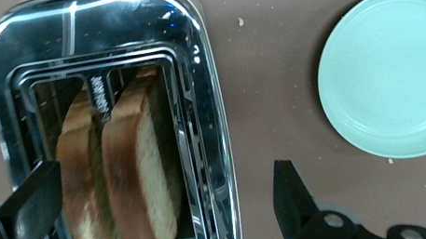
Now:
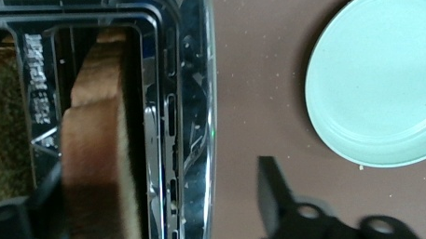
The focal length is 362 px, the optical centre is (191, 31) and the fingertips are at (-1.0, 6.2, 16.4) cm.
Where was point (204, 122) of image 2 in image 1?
[214, 121]
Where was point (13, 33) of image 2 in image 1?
[83, 77]
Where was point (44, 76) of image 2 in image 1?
[105, 103]
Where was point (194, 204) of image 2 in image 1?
[219, 184]
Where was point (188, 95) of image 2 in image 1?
[200, 104]
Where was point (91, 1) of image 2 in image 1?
[128, 51]
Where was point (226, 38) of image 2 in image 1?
[245, 61]
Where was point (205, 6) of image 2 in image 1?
[202, 43]
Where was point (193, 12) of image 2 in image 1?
[194, 48]
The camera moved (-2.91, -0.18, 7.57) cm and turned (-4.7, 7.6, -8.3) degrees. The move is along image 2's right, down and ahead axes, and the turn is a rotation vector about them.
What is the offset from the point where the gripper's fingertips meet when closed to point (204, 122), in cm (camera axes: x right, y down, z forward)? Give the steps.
Match in image 1: (214, 121)
Lens distortion: small
With the camera's turn undone = (214, 121) rotated by (4.7, -7.6, 8.3) degrees = (155, 89)
Parallax in x = 155 - 204 = -49 px
Pixels from centre = 155 - 191 = -36 px
Depth = (focal length * move right - pixels from centre * move ahead) / parallax = (362 * (-2.91) - (-36) * 7.57) / (-49) = (-1053.42 - (-272.52)) / (-49) = -780.9 / (-49) = 15.9 cm
Right of the camera = (x - centre x) * depth / focal length = (204 - 191) * 15.9 / 362 = 0.6 cm
Down from the camera = (y - centre y) * depth / focal length = (122 - 31) * 15.9 / 362 = 4.0 cm
Offset = (right, down, depth) - fingertips = (0.6, 4.0, 15.9) - (-1.0, 6.2, 16.4) = (1.6, -2.2, -0.5) cm
Between the fingers? no
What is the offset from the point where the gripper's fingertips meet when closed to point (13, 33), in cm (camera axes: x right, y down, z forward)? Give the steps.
Match in image 1: (83, 77)
Lens distortion: small, but the shift is too small to rely on once the turn is undone
Depth ~ 14.6 cm
Right of the camera = (x - centre x) * depth / focal length = (13 - 191) * 14.6 / 362 = -7.2 cm
Down from the camera = (y - centre y) * depth / focal length = (33 - 31) * 14.6 / 362 = 0.1 cm
Offset = (right, down, depth) - fingertips = (-7.2, 0.1, 14.6) - (-1.0, 6.2, 16.4) = (-6.2, -6.1, -1.8) cm
Between the fingers? no
